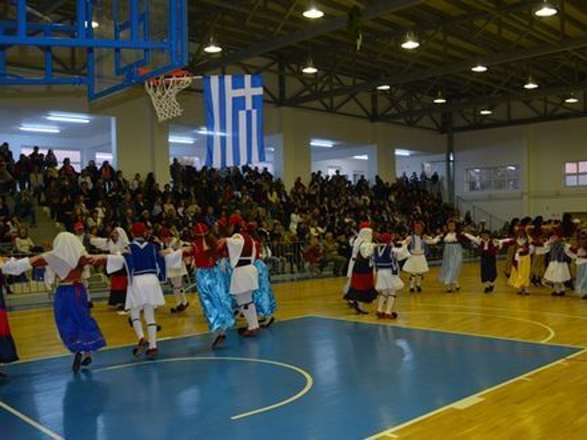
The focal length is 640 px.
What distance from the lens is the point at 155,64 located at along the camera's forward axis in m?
10.6

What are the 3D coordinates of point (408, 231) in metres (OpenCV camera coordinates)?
(4.74, 0.47, 26.01)

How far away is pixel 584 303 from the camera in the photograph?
13.7m

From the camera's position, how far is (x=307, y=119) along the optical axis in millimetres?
29759

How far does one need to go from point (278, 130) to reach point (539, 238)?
15.0 m

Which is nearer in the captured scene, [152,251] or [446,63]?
[152,251]

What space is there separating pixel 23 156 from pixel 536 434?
19131mm

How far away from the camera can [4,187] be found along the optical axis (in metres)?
19.7

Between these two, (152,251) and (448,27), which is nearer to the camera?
(152,251)

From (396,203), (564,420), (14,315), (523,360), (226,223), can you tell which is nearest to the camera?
(564,420)

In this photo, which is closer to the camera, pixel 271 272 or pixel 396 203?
pixel 271 272

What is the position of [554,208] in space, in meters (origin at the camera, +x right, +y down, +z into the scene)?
(14.07, -0.61, 34.00)

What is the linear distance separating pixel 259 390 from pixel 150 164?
18.1m

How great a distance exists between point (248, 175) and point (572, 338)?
17.6 meters

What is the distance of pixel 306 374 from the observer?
7.77m

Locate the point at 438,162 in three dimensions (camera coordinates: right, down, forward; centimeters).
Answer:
(896, -359, 3916)

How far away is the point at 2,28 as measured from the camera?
12024 millimetres

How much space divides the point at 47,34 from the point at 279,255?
35.4ft

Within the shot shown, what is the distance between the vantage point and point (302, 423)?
5879mm

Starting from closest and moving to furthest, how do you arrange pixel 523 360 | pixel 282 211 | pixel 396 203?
pixel 523 360, pixel 282 211, pixel 396 203

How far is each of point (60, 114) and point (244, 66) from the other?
7.83m

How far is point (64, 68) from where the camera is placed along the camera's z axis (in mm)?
20425

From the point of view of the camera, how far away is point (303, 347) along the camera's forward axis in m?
9.43
